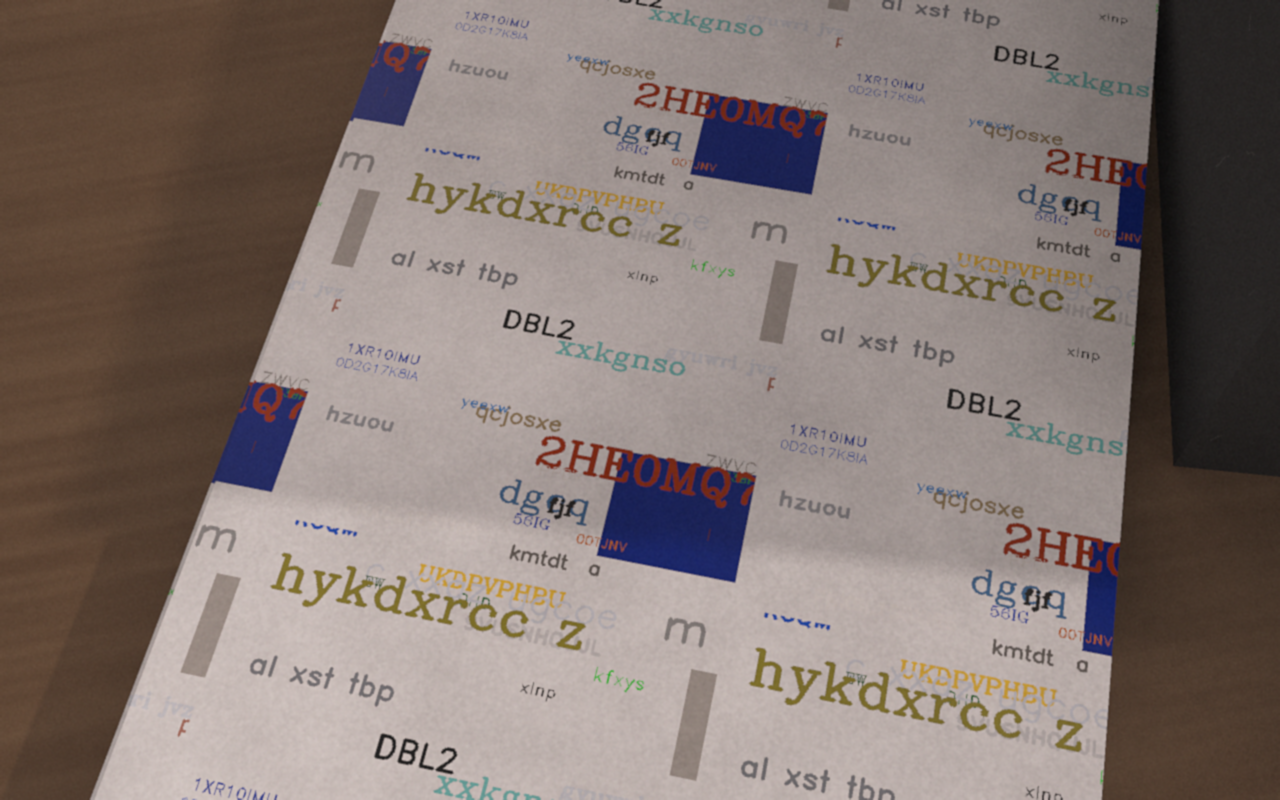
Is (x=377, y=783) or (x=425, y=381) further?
(x=425, y=381)

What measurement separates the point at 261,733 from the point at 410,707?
0.069ft

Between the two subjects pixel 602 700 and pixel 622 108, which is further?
pixel 622 108

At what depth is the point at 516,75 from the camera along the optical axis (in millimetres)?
275

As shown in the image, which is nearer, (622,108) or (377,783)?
(377,783)

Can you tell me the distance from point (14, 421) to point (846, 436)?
137mm

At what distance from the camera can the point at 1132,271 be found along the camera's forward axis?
0.255 meters

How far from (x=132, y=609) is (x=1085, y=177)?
0.172 meters

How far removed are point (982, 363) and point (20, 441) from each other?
158 millimetres

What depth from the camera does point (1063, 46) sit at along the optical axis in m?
0.278

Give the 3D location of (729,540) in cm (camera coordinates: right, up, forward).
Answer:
(1.3, -2.1, 23.2)

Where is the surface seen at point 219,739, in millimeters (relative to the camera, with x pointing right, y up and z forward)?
(-59, -48, 218)

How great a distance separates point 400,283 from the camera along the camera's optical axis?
255 millimetres

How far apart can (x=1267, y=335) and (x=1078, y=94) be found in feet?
0.240

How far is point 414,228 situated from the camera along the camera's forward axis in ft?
0.852

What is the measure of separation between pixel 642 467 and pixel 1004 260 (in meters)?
0.071

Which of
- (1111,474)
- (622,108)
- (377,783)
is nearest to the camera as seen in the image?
(377,783)

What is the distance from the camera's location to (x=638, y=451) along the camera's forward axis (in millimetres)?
239

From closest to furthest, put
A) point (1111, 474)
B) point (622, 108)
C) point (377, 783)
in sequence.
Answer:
1. point (377, 783)
2. point (1111, 474)
3. point (622, 108)

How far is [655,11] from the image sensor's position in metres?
0.282

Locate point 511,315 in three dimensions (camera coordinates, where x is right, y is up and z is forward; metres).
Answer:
(-0.021, 0.014, 0.251)

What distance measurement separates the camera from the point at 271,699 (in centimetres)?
22.1

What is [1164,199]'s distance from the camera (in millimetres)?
274
